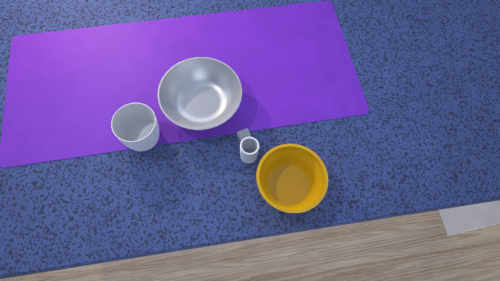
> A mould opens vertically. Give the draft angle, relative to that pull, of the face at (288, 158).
about 24°
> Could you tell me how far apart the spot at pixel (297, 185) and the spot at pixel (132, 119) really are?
about 302 mm
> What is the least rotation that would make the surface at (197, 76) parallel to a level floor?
about 43°
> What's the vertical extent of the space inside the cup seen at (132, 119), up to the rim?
about 50 mm
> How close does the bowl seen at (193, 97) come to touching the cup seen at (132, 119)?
about 14 mm
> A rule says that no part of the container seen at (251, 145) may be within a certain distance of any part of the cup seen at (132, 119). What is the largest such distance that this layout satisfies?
about 137 mm
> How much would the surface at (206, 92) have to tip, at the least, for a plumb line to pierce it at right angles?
about 0°
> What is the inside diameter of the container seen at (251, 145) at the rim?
about 25 mm
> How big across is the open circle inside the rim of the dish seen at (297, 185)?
about 101 mm
